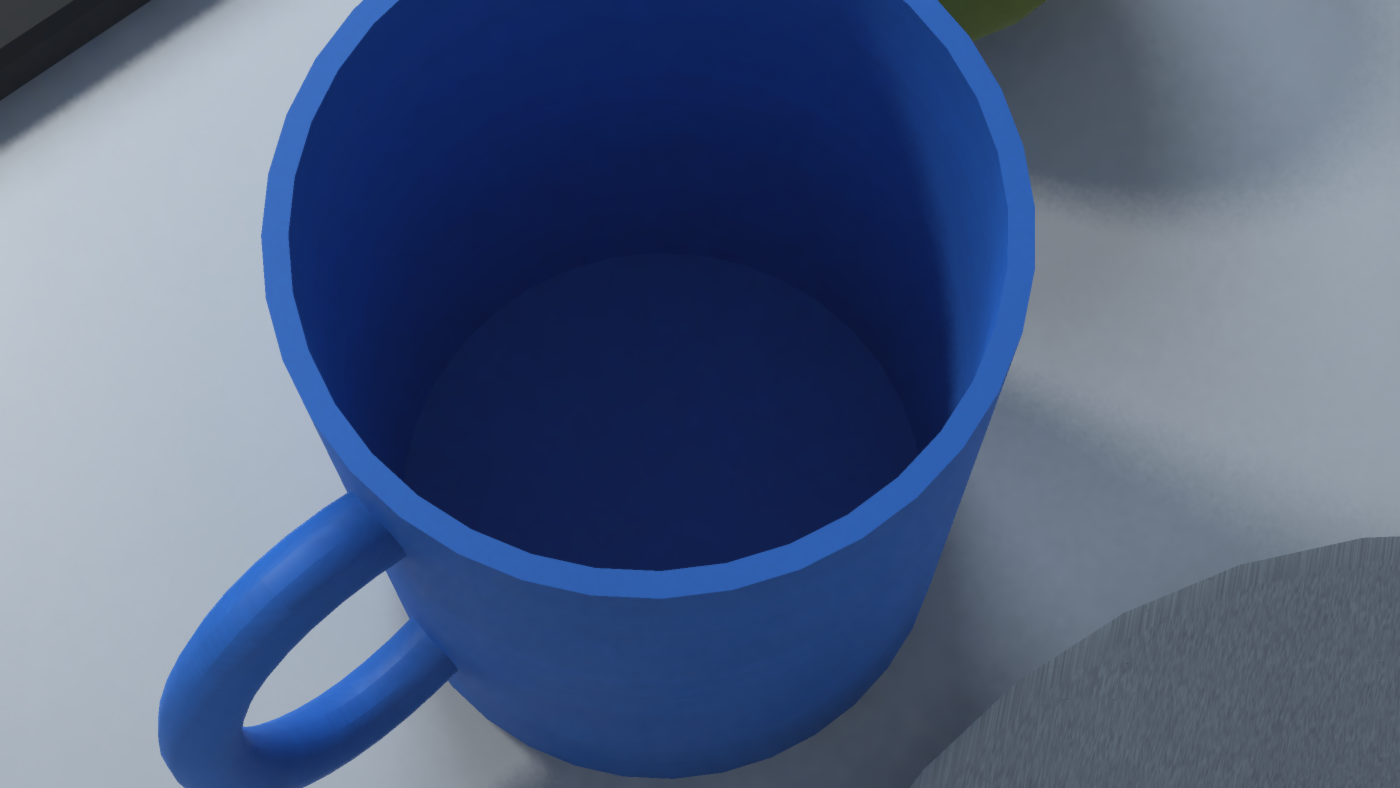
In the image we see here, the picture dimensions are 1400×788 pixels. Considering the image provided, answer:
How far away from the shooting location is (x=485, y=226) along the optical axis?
13.74 inches

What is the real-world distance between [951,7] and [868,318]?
48 millimetres

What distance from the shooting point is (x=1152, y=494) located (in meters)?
0.375

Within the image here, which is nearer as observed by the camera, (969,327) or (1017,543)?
(969,327)

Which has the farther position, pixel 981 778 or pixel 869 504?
pixel 981 778

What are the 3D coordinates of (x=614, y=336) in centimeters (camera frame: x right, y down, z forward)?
(-1.3, -0.9, 37.9)

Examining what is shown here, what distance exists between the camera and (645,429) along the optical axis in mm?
374

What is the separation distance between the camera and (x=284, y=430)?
378 millimetres

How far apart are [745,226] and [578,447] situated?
0.043 meters

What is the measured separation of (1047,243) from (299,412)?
0.122 meters

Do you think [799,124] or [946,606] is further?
[946,606]

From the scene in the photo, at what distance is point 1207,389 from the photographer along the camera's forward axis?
38.0cm

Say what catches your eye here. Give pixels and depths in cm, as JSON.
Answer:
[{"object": "mug", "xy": [622, 371], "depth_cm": 37.7}]

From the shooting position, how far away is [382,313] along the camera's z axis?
0.331 m

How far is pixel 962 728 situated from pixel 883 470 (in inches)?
1.61

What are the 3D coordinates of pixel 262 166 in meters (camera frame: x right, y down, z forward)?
(-0.071, -0.037, 0.392)

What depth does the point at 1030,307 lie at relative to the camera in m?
0.384

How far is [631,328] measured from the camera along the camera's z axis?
37.9 centimetres
